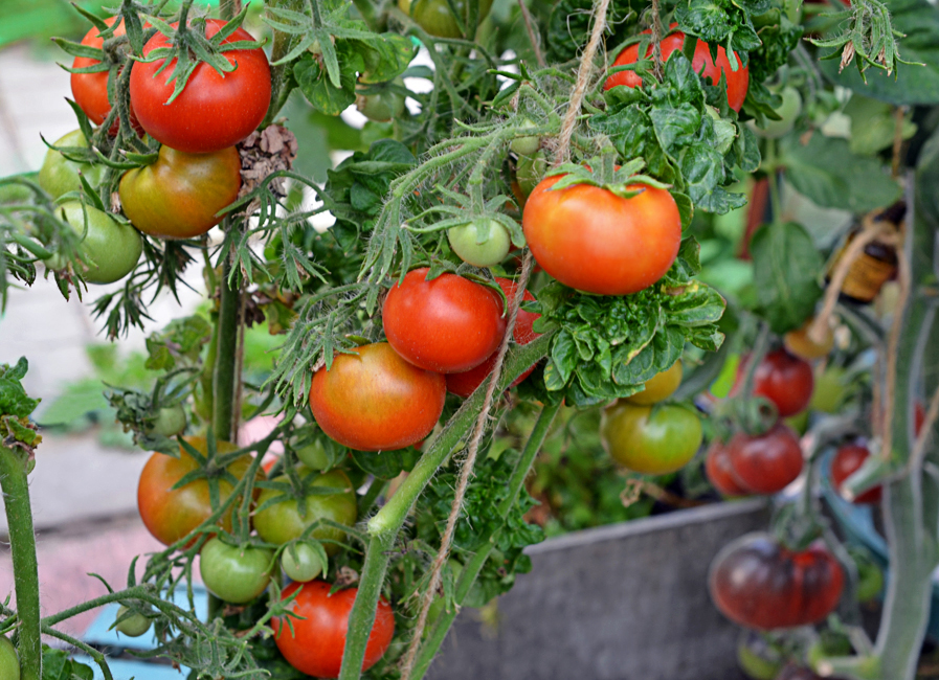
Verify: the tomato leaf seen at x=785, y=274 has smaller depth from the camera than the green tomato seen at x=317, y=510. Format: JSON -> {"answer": false}
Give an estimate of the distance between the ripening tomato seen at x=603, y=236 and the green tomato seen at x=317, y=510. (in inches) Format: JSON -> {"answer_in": 10.0}
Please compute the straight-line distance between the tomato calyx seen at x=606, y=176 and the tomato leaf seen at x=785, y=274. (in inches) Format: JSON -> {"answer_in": 18.0}
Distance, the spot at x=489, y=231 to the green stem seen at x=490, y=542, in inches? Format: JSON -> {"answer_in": 7.3}
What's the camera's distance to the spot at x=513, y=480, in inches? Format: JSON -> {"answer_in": 25.8}
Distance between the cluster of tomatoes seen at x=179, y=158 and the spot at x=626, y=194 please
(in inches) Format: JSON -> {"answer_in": 8.9}
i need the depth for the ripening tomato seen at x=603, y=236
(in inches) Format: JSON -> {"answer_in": 20.9}
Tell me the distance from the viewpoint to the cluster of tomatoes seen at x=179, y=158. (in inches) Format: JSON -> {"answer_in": 24.2}
